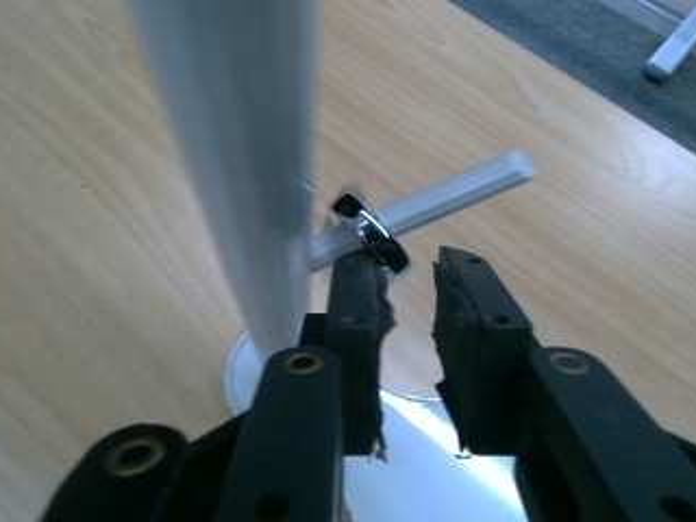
If you stretched a string from the thin peg near [451, 190] straight to the spot at [644, 272], how long would it be?
[1] 23cm
[2] 48cm
Answer: [1] 23cm
Which is the more faraway one, the thin peg near [451, 190] or the pole near [244, 164]?
[1] the thin peg
[2] the pole
Answer: [1] the thin peg
Tell me if the spot at [490, 235] is beyond 20cm from the camera.
[1] No
[2] Yes
Answer: [2] Yes
